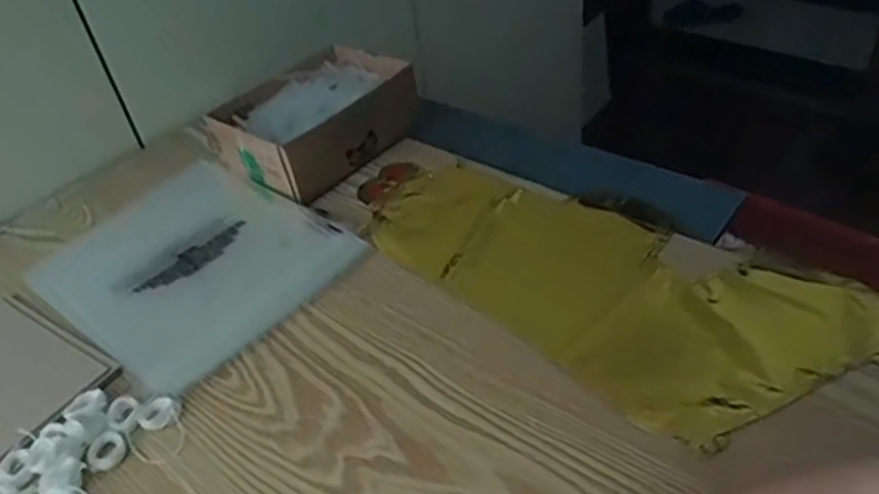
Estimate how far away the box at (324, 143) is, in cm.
74.5
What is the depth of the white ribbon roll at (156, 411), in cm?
51.2
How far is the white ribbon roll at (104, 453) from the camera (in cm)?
49.3
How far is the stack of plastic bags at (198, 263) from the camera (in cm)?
64.2
